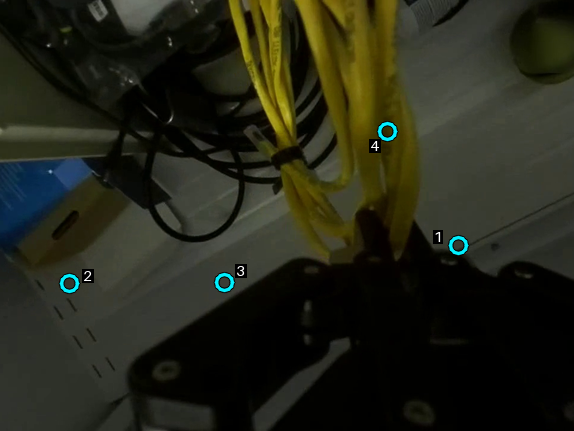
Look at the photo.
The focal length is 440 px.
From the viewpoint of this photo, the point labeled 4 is 14.0 cm away.
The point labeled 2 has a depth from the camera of 50.1 cm.
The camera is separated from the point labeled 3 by 48.6 cm.
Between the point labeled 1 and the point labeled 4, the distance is 34.0 cm.
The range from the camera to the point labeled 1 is 44.4 cm.
